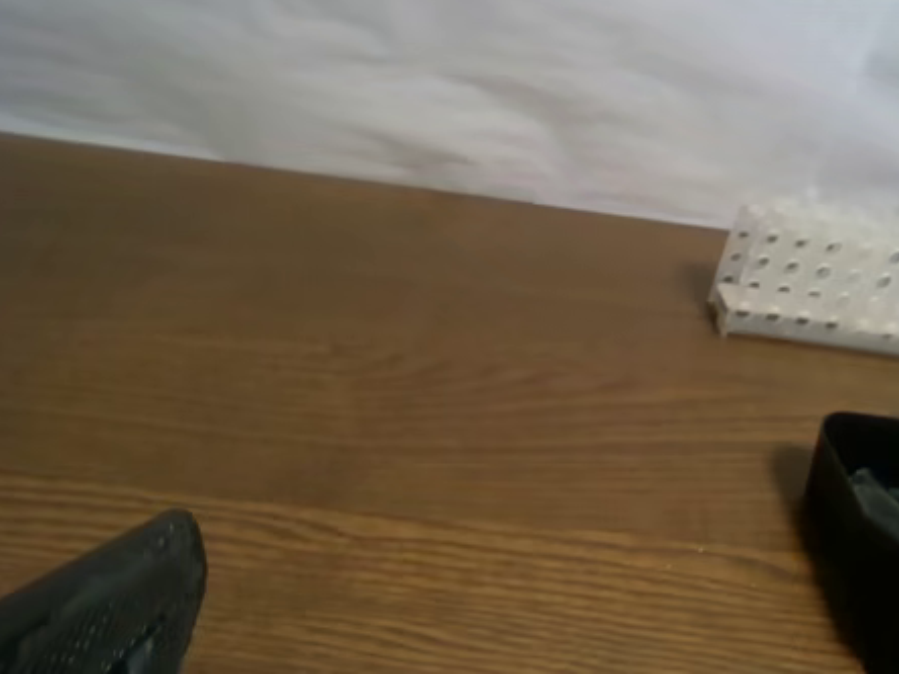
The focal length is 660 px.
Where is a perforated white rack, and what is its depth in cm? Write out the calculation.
Location: (837, 278)
Edge pixels: (850, 347), (867, 216)
Size in pixels = √((867 - 850)² + (347 - 216)²) = 132 px
Real size ≈ 9.8 cm
Distance = focal length · real size / size in pixels = 660 · 9.8 / 132 = 49.0 cm
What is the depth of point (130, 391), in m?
0.353
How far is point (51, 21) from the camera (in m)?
0.563
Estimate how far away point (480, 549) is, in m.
0.298
